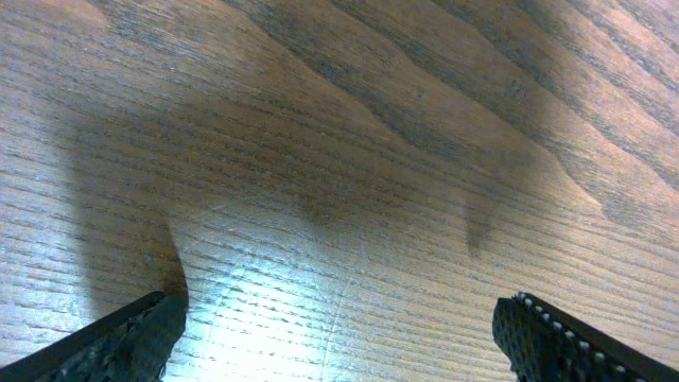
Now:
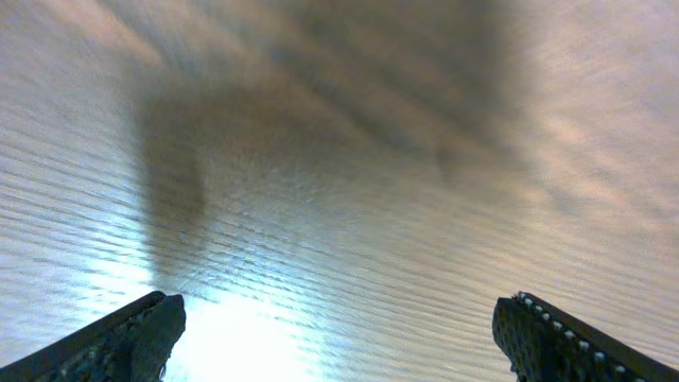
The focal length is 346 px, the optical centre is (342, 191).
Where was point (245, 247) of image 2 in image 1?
[231, 272]
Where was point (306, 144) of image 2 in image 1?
[307, 141]
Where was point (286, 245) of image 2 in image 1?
[283, 268]
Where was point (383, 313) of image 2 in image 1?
[400, 345]
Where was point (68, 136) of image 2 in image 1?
out of view
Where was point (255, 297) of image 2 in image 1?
[243, 331]
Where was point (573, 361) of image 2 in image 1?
on the gripper
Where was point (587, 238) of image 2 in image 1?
[642, 253]
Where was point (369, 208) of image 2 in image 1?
[387, 221]
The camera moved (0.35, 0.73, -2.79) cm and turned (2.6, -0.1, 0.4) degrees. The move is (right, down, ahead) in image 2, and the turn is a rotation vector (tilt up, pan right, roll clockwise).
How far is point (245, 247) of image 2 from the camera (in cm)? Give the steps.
In image 1: (231, 272)
Lens distortion: small
Corrected for the turn = (231, 272) rotated by (-2.6, 0.1, -0.4) degrees = (231, 289)
Shift in y = 289 - 247 = 42 px
Pixels from centre = 289 - 191 = 98 px
Depth = (focal length * move down - pixels from centre * move ahead) / shift = (346 * 0.73 - 98 * (-2.79)) / 42 = (252.58 - (-273.42)) / 42 = 526 / 42 = 12.5 cm
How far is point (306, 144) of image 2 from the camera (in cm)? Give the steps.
In image 1: (307, 141)
Lens distortion: small
Corrected for the turn = (307, 141) rotated by (-2.6, 0.1, -0.4) degrees = (308, 157)
Shift in y = 157 - 144 = 13 px
Pixels from centre = 157 - 191 = -34 px
Depth = (focal length * move down - pixels from centre * move ahead) / shift = (346 * 0.73 - (-34) * (-2.79)) / 13 = (252.58 - 94.86) / 13 = 157.72 / 13 = 12.1 cm
